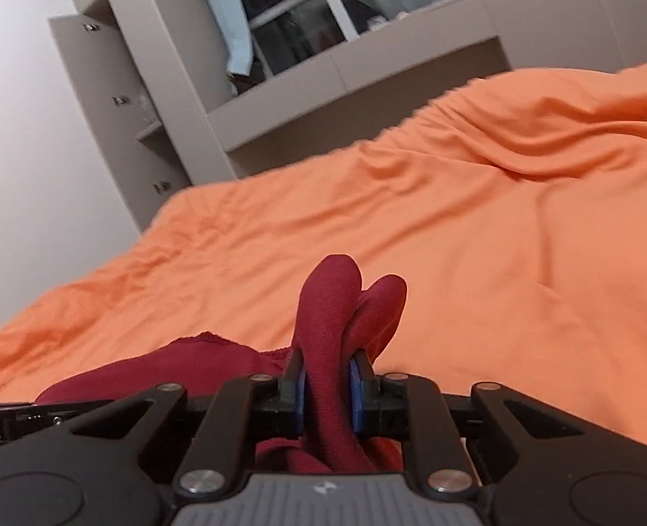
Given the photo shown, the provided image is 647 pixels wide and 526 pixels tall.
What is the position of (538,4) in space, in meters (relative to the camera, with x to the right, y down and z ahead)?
(0.820, -0.986, 1.234)

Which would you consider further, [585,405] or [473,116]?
[473,116]

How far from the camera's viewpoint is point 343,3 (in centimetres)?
212.5

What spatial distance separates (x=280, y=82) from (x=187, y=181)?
100.0 centimetres

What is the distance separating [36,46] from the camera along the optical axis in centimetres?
167.0

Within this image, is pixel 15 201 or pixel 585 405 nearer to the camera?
pixel 585 405

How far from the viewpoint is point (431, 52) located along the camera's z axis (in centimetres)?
148.4

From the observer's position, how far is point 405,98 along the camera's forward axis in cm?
173.1

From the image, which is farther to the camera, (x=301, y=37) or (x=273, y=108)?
(x=301, y=37)

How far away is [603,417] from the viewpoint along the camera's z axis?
19.6cm

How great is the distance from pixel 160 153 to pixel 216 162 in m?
0.525

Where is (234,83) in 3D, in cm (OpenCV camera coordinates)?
(-45.8, -91.5, 199.4)

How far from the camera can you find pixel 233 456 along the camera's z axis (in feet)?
0.209

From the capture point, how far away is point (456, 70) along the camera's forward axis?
1.580m

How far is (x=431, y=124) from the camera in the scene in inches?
30.93

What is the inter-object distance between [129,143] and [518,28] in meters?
2.041

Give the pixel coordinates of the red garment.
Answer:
(323, 312)

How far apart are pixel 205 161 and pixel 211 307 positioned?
1.537 m
